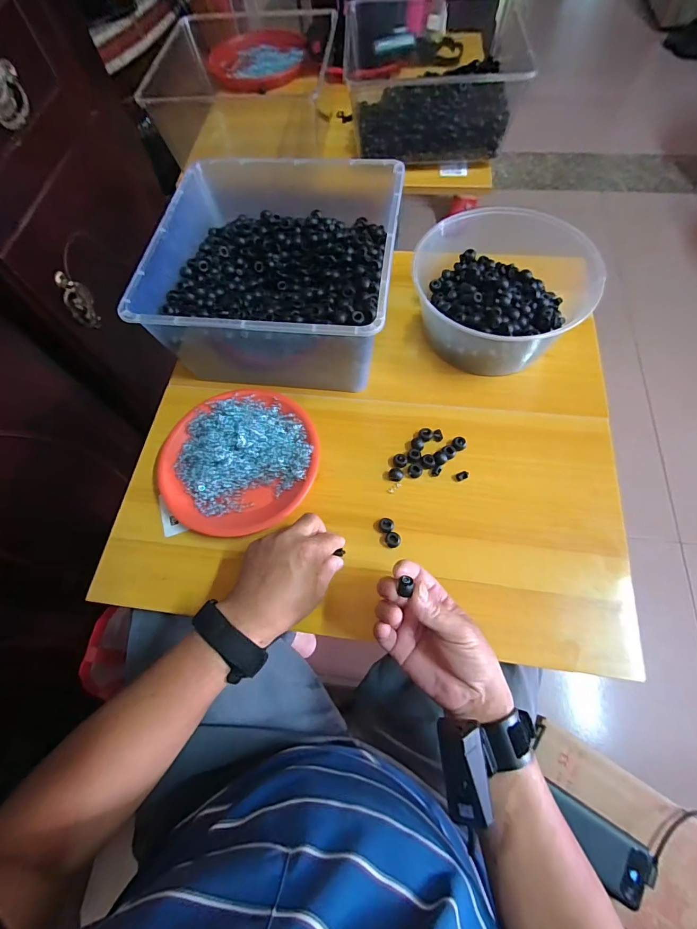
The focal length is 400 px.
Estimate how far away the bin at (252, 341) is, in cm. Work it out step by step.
Endpoints: (118, 303), (388, 303)
True span ≈ 37.7 cm
Span in the image = 388 - 118 = 270 px
Distance = focal length × true span / span in the image = 400 × 37.7 / 270 = 55.9 cm
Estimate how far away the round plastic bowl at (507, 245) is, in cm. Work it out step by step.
Endpoints: (411, 279), (605, 279)
True span ≈ 26.1 cm
Span in the image = 605 - 411 = 194 px
Distance = focal length × true span / span in the image = 400 × 26.1 / 194 = 53.8 cm
